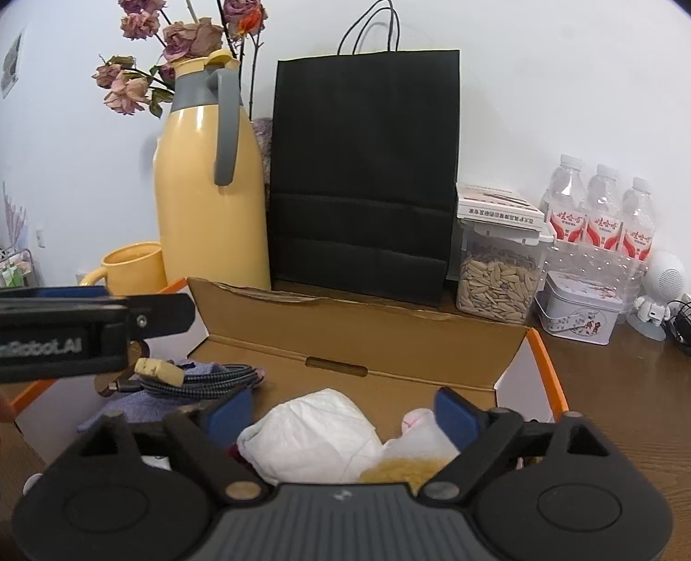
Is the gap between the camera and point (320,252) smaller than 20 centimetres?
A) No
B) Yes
A)
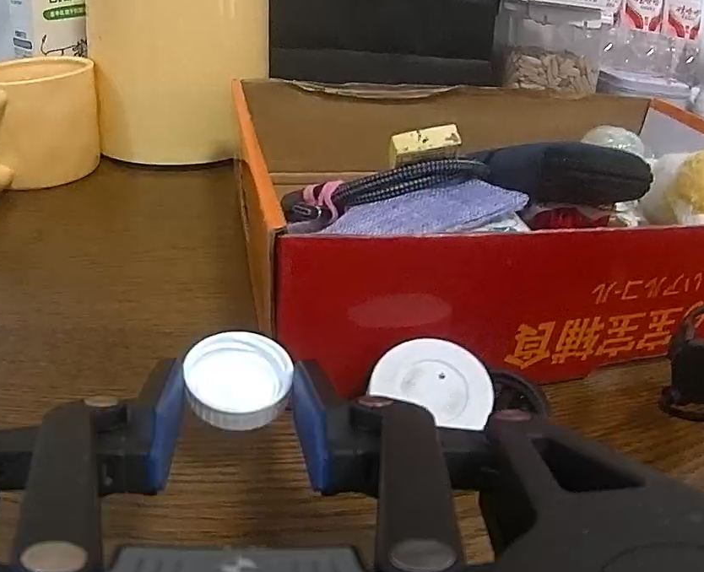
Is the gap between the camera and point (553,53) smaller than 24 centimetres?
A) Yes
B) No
B)
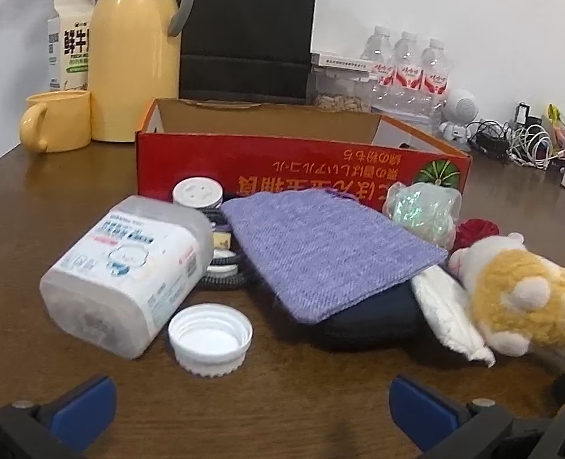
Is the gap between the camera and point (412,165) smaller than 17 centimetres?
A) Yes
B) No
B)
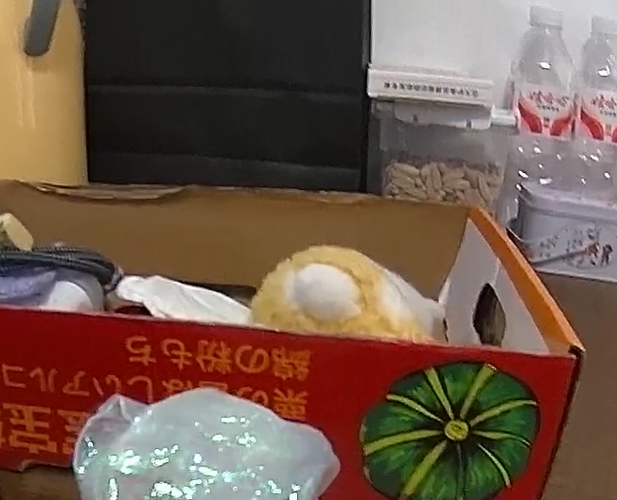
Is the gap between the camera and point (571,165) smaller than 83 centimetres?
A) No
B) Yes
B)
